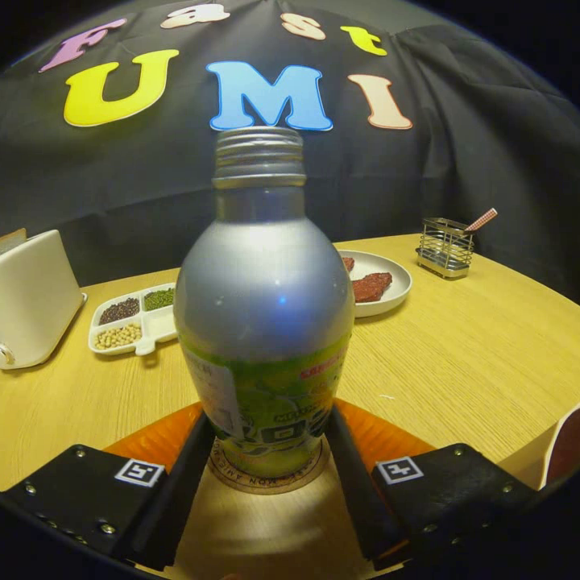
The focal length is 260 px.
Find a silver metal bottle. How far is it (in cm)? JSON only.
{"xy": [264, 303], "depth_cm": 6.7}
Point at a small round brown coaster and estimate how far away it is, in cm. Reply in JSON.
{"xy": [264, 486], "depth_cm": 11.4}
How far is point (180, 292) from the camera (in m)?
0.077
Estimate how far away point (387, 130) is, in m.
0.577
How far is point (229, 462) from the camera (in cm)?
12.5
